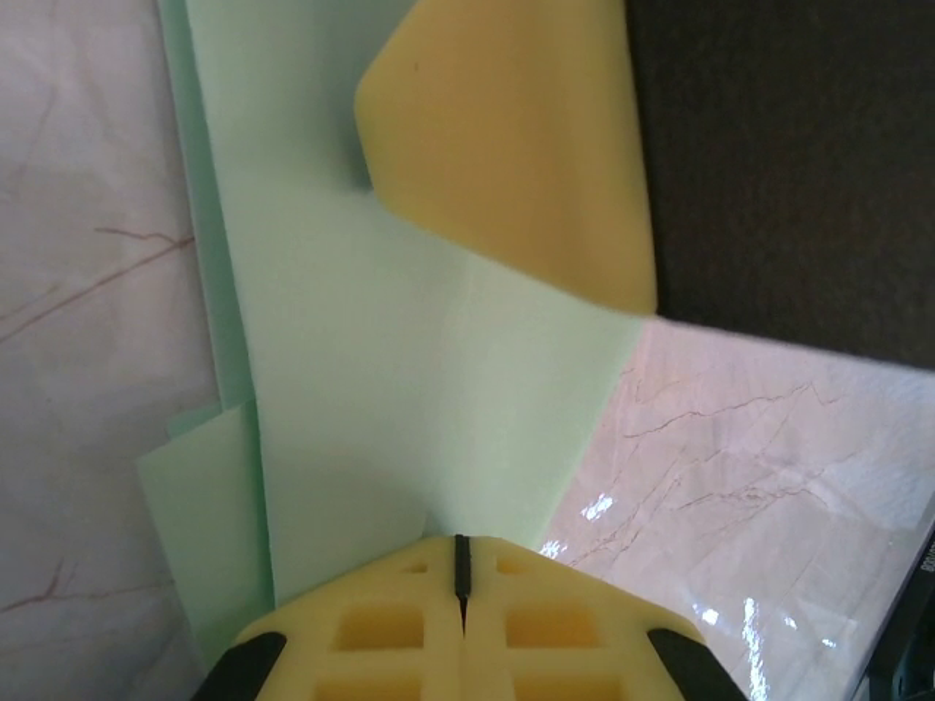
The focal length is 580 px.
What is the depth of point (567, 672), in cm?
5.6
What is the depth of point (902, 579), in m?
0.302
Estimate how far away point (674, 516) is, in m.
0.141
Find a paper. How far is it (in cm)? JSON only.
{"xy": [202, 485], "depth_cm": 6.9}
